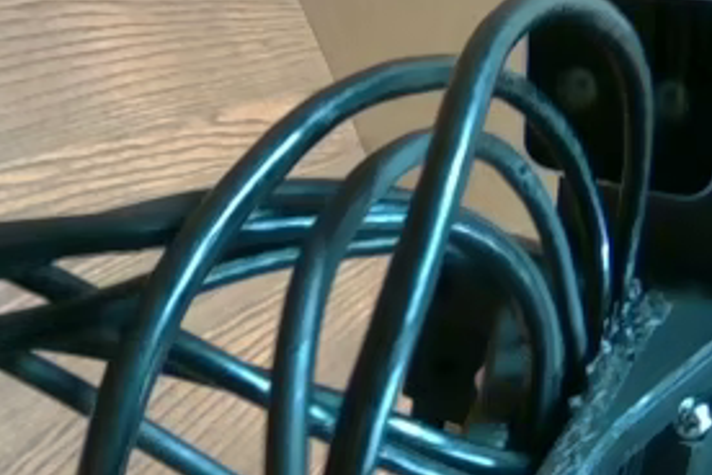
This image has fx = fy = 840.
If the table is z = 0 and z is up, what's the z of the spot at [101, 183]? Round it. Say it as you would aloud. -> zero centimetres
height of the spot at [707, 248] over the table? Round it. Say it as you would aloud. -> forty centimetres
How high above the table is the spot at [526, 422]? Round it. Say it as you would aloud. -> thirty-seven centimetres
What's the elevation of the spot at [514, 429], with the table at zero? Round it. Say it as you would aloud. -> thirty-seven centimetres
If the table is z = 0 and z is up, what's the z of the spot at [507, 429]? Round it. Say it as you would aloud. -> thirty-seven centimetres
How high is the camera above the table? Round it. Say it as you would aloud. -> forty-two centimetres
